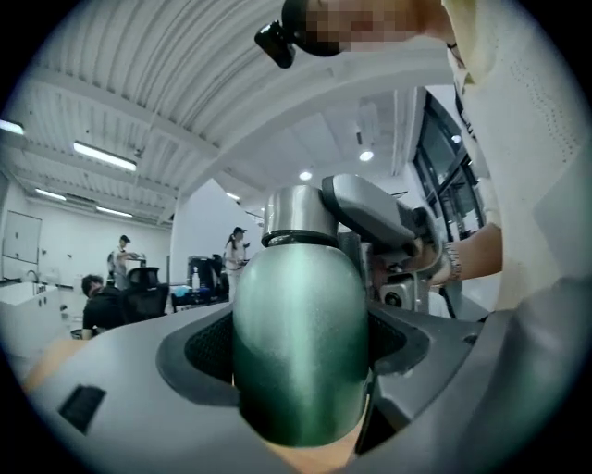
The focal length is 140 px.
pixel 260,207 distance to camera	16.7 ft.
